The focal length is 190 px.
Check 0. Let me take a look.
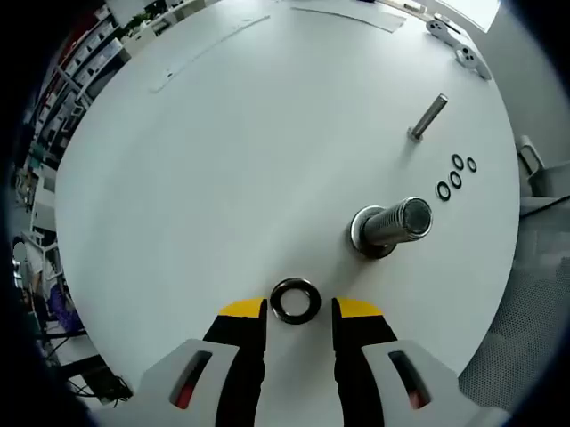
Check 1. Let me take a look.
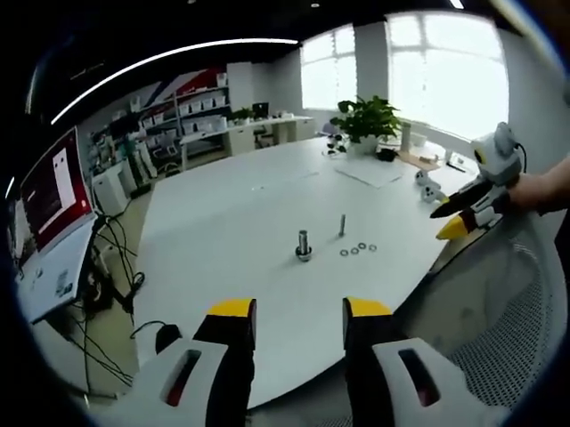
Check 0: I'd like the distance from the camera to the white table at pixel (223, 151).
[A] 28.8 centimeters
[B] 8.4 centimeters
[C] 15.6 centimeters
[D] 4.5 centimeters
[C] 15.6 centimeters
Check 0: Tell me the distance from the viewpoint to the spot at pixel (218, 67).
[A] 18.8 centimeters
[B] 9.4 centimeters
[A] 18.8 centimeters
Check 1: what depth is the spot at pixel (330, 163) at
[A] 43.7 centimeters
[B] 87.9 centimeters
[B] 87.9 centimeters
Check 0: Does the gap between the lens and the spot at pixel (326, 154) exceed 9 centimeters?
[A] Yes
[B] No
[A] Yes
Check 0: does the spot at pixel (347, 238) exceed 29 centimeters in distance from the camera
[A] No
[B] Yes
[A] No
